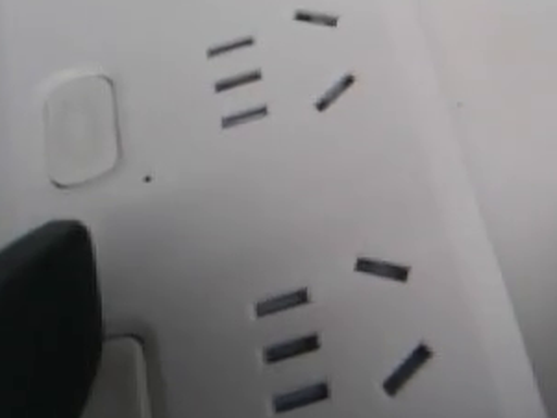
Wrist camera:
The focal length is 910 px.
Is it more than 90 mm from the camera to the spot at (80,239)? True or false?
true

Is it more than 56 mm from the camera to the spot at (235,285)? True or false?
true

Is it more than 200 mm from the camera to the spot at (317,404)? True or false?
false

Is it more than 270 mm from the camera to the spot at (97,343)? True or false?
false

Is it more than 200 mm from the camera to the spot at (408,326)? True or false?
false

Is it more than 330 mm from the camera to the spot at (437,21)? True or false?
false

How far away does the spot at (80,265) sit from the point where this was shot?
Close to 119 mm.

